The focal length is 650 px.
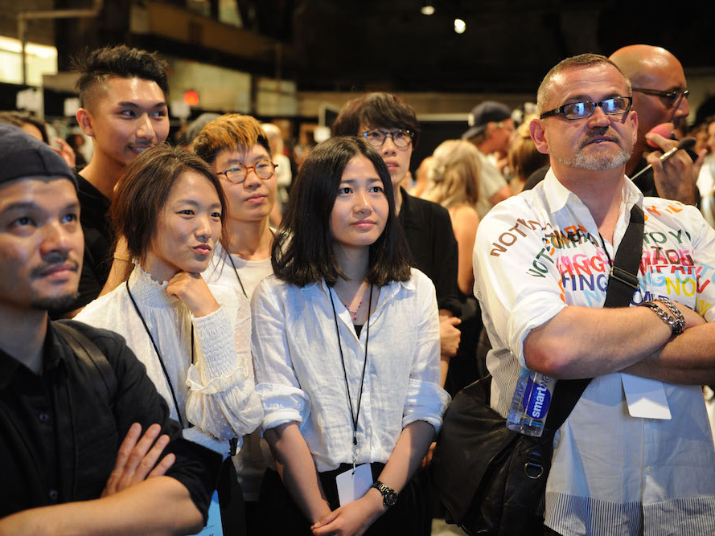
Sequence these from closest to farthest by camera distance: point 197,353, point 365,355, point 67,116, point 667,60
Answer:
point 197,353 < point 365,355 < point 667,60 < point 67,116

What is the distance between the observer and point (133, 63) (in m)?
2.67

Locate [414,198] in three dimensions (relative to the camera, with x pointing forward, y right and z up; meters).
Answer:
(3.01, 0.26, 0.32)

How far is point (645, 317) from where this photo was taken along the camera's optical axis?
1804mm

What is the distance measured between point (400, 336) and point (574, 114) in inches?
35.6

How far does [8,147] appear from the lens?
49.2 inches

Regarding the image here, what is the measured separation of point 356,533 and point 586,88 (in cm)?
155

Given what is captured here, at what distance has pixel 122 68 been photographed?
266 centimetres

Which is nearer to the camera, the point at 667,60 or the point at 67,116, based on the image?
the point at 667,60

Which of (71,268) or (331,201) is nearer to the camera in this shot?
(71,268)

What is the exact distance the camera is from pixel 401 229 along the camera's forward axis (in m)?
2.42

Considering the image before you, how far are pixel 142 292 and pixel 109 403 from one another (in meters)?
0.48

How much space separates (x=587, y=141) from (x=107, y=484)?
1648mm

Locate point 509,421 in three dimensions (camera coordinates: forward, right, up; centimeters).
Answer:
(190, 44, -44)

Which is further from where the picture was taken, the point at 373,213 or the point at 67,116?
the point at 67,116

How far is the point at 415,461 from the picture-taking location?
83.6 inches

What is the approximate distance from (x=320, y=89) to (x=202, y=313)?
17.1m

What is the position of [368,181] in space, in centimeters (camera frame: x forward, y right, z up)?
(225, 4, 30)

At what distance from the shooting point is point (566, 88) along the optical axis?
2101 mm

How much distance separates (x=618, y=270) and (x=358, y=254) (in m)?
0.85

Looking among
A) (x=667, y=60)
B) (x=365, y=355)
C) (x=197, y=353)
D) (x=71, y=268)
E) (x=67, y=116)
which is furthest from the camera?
(x=67, y=116)

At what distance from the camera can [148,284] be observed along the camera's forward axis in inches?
73.5

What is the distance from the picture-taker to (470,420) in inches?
81.4
